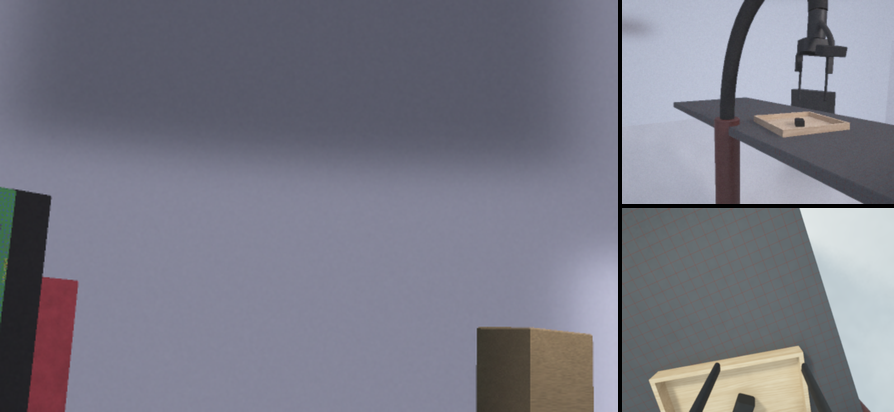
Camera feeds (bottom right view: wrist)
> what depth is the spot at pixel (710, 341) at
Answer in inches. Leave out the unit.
9.0
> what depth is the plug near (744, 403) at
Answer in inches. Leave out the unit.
8.9
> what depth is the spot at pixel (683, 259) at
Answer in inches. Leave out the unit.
8.1
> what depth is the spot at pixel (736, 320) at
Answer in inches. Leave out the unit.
8.8
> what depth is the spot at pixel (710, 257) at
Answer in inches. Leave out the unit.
8.1
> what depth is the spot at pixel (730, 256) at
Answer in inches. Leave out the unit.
8.1
